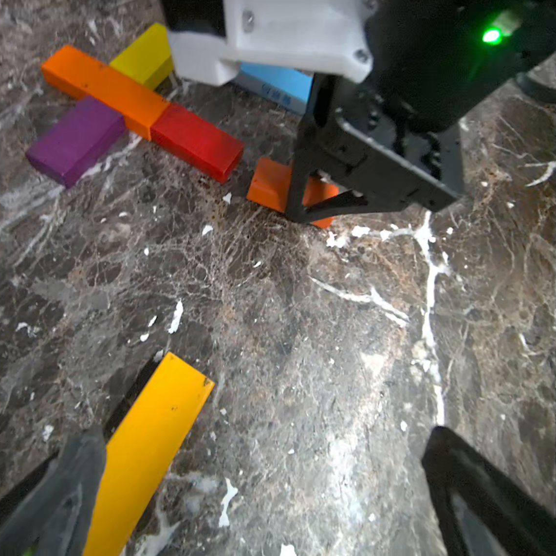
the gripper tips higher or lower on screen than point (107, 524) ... higher
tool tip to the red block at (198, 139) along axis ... 178 mm
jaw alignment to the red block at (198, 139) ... left by 42 mm; up by 52 mm
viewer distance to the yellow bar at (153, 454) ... 153 mm
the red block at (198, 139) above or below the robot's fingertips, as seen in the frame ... above
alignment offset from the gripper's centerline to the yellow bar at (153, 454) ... left by 49 mm; down by 58 mm
